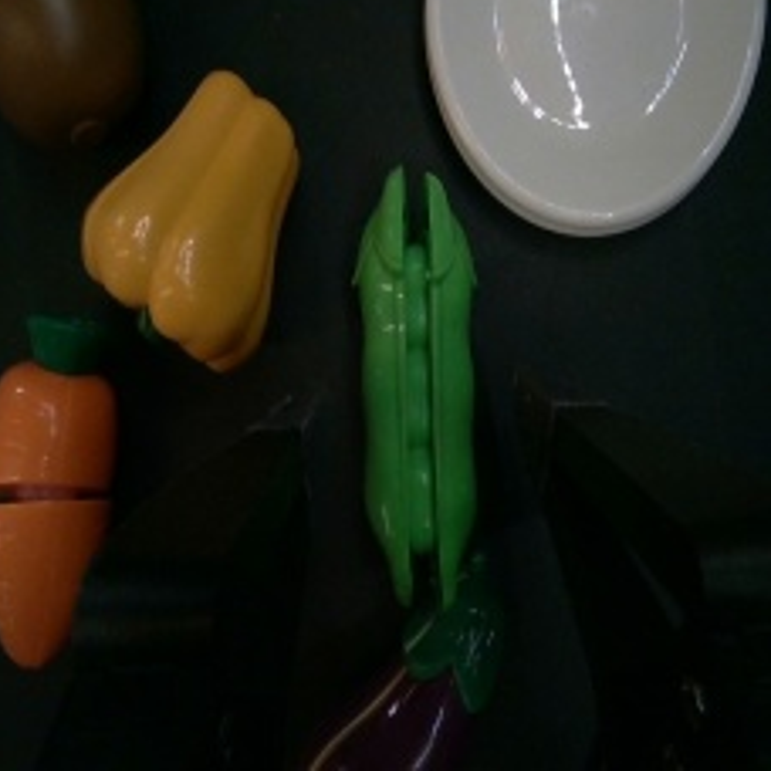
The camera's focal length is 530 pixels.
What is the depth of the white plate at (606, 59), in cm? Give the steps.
True size ≈ 10.6 cm
Edge pixels: (431, 71), (755, 71)
Apparent size = 755 - 431 = 324 px
Distance = focal length · true size / apparent size = 530 · 10.6 / 324 = 17.3 cm
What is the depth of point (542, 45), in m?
0.179
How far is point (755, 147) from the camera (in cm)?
18.1
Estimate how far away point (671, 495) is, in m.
0.082
